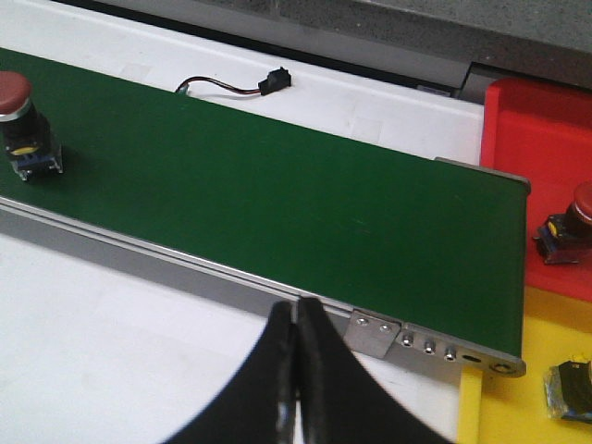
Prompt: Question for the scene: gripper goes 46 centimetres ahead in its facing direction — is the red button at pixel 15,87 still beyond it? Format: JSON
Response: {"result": false}

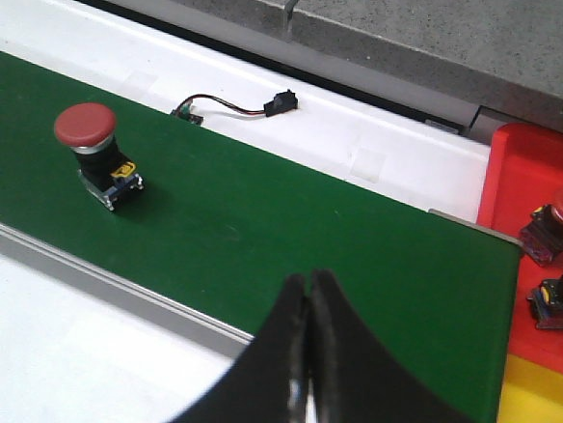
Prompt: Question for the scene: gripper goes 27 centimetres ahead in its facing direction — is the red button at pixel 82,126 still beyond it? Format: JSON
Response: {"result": false}

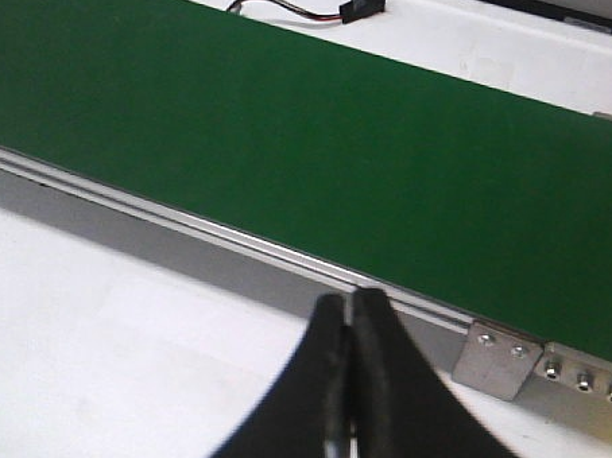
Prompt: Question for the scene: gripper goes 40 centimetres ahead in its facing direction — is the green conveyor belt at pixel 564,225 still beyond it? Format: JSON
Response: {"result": false}

